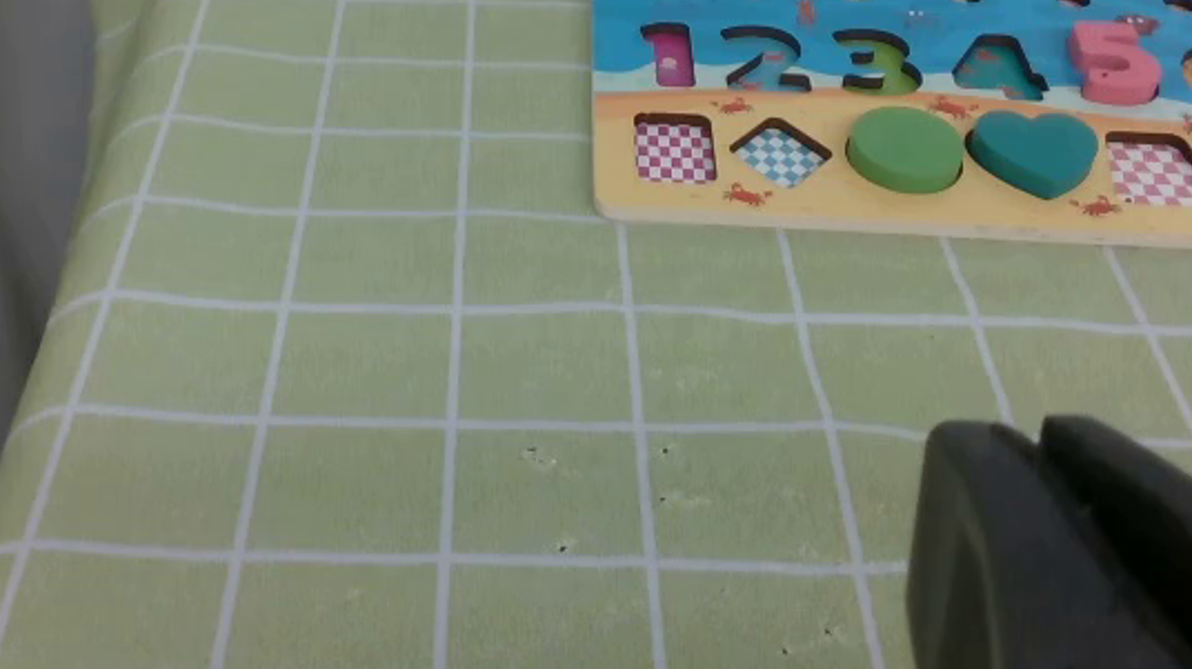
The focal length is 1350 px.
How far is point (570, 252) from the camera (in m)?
0.398
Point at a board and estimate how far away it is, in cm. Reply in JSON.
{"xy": [806, 74], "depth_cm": 46.9}
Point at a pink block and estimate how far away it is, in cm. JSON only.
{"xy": [1121, 72], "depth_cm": 46.3}
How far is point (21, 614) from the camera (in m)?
0.299
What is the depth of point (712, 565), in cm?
31.6
